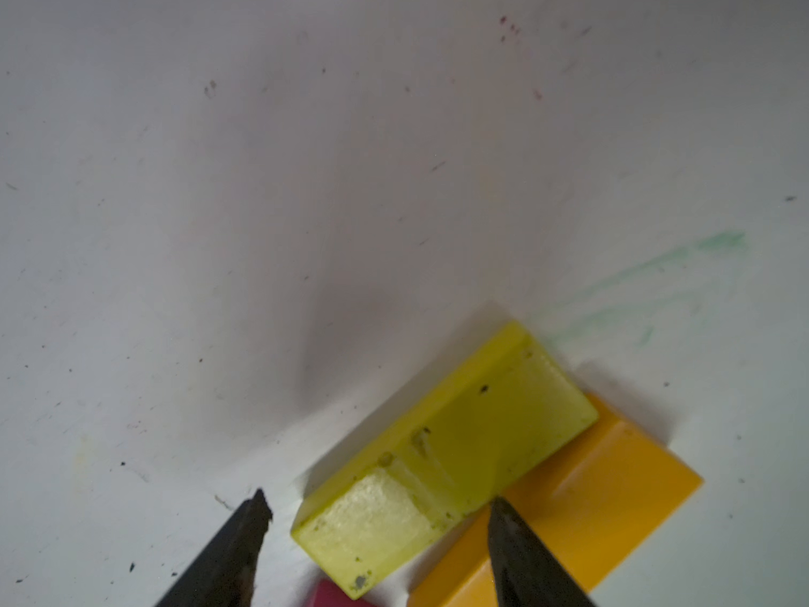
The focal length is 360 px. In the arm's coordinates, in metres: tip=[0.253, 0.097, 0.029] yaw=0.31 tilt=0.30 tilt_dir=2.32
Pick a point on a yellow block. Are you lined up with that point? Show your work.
Yellow block: pixel (505, 410)
Going straight down, the gripper lands at: (371, 496)
Offset right in the picture ≈ 0.035 m
Offset up in the picture ≈ 0.027 m
Picture right, in the arm's axes = (cos(yaw), sin(yaw)) = (cos(0.31), sin(0.31)) = (0.952, 0.305)
Picture up, in the arm's axes = (-sin(yaw), cos(yaw)) = (-0.305, 0.952)
Move = offset right × picture right + offset up × picture up = 0.035 × (0.952, 0.305) + 0.027 × (-0.305, 0.952) = (0.025, 0.036) m
Target = tip + move = (0.253, 0.097) + (0.025, 0.036) = (0.278, 0.133) m
Length of the move = √(0.025² + 0.036²) = 0.044 m
Lined up (within 0.02 m)? 0.044 ≥ 0.02, so no
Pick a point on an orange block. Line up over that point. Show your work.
Orange block: pixel (602, 493)
Going straight down, the gripper lands at: (371, 496)
Offset right in the picture ≈ 0.061 m
Offset up in the picture ≈ 0.008 m
Picture right, in the arm's axes = (cos(yaw), sin(yaw)) = (cos(0.31), sin(0.31)) = (0.952, 0.305)
Picture up, in the arm's axes = (-sin(yaw), cos(yaw)) = (-0.305, 0.952)
Move = offset right × picture right + offset up × picture up = 0.061 × (0.952, 0.305) + 0.008 × (-0.305, 0.952) = (0.056, 0.026) m
Target = tip + move = (0.253, 0.097) + (0.056, 0.026) = (0.309, 0.123) m
Length of the move = √(0.056² + 0.026²) = 0.062 m
Already lined up (within 0.02 m)? 0.062 ≥ 0.02, so no
